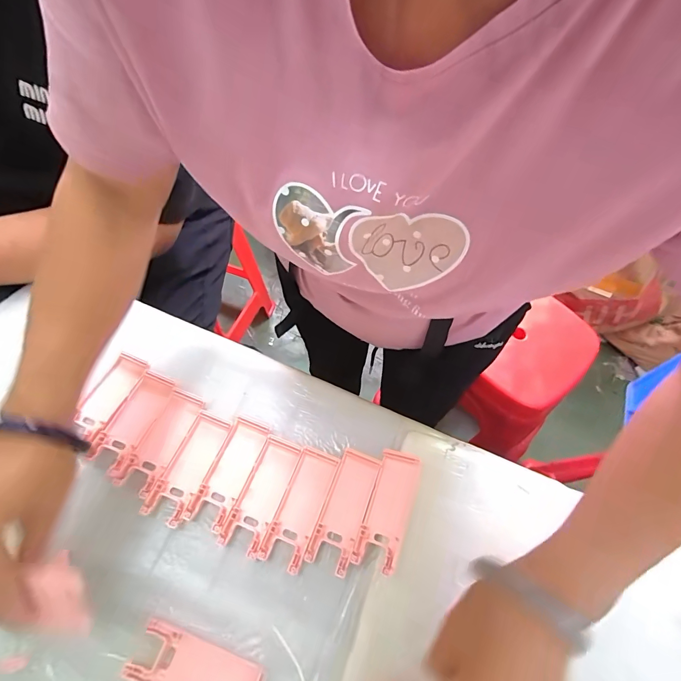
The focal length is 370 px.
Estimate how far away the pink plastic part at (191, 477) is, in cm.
37.0
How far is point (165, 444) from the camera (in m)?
0.376
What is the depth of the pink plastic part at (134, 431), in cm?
38.7
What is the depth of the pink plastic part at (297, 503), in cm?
35.4
